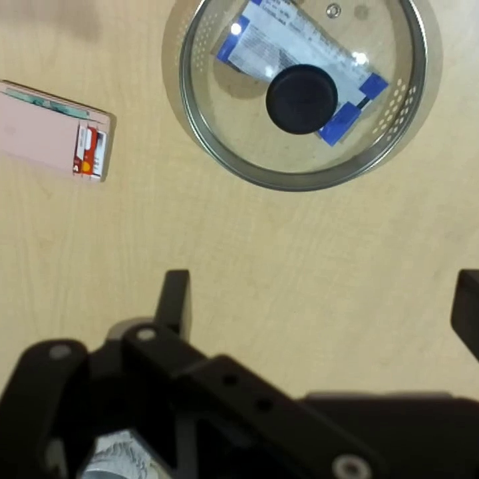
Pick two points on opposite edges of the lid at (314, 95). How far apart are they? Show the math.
Actual span ≈ 21.0 cm
Edge pixels: (181, 95), (420, 95)
Span in the image = 420 - 181 = 239 px
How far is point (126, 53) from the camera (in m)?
0.44
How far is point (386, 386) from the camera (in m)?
0.64
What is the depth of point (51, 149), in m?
0.48
